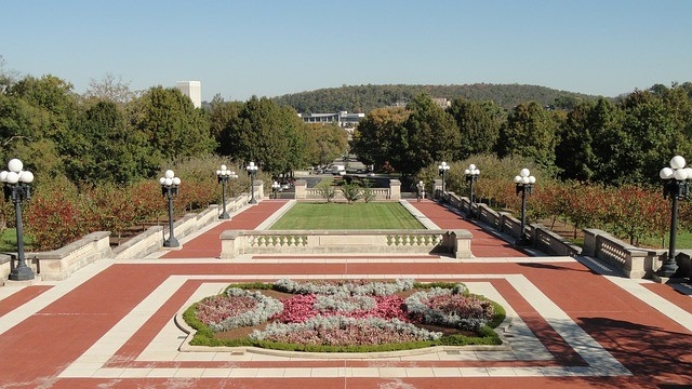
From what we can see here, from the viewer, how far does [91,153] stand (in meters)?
53.1

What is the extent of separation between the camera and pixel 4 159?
4562 centimetres

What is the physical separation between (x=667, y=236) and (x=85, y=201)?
100.0 feet

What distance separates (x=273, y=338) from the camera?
12.2m

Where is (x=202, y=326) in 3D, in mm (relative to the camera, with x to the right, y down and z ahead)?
(-3124, 2888, 12781)

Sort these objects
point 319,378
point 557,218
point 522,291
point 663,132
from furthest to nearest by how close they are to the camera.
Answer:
1. point 663,132
2. point 557,218
3. point 522,291
4. point 319,378

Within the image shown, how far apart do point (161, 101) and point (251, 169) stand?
25.3 m

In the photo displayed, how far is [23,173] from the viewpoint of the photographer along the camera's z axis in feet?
55.9

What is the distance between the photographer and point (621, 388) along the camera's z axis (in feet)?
32.9

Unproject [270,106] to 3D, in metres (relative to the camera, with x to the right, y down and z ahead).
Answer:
(-9.48, -11.12, 73.94)

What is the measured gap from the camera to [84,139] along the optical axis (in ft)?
173

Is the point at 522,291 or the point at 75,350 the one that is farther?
the point at 522,291

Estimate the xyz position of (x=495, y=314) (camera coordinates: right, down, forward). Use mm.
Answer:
(3447, 2775, 13492)

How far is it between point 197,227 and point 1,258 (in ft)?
48.5

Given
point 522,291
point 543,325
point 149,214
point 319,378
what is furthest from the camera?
point 149,214

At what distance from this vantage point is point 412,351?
11539 millimetres

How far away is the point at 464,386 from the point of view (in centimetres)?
1023

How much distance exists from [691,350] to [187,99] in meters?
65.3

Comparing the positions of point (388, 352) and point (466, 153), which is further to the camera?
point (466, 153)

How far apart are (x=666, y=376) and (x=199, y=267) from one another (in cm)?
1384

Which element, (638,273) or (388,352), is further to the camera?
(638,273)

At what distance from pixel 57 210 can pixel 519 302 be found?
17978 millimetres

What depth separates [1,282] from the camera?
16609 millimetres
